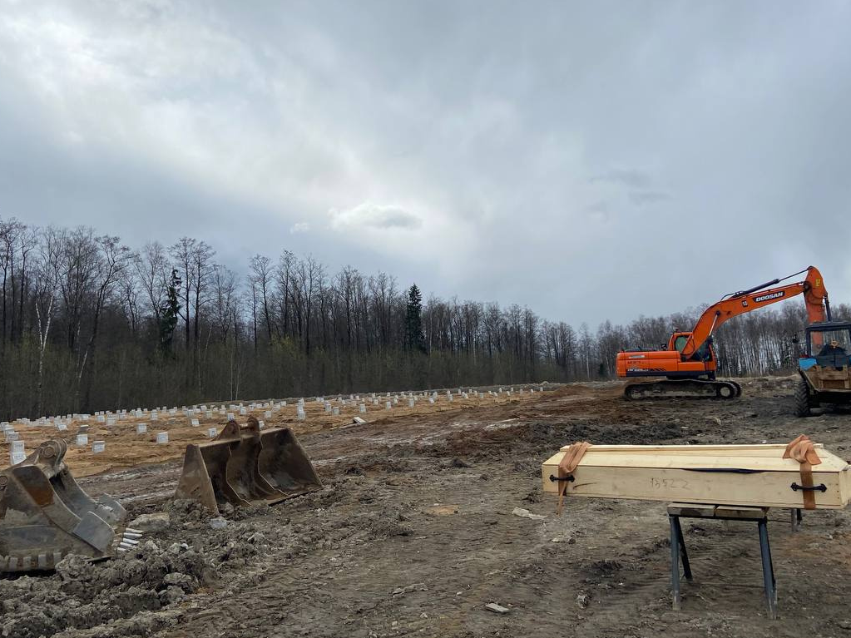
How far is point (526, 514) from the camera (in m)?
7.100
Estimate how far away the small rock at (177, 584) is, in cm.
500.4
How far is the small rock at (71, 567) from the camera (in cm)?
511.7
